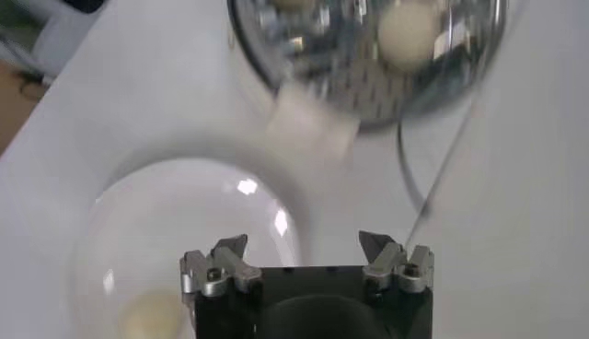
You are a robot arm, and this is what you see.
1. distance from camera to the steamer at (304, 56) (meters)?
Around 0.340 m.
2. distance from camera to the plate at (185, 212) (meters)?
Around 0.438 m.
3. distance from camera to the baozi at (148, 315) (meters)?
Around 0.422 m.
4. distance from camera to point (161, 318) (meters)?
Around 0.425 m.
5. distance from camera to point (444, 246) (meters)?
Around 0.557 m.
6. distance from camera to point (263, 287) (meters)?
Around 0.149 m.
